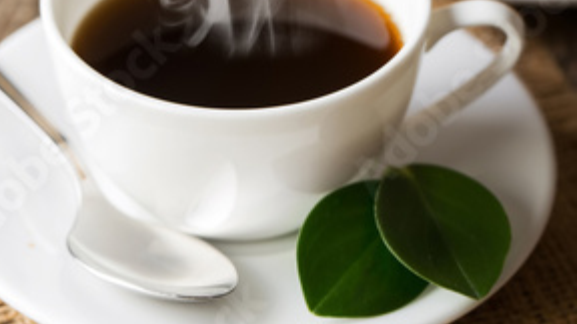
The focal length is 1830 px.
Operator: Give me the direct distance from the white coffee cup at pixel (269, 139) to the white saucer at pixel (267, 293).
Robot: 0.037 meters
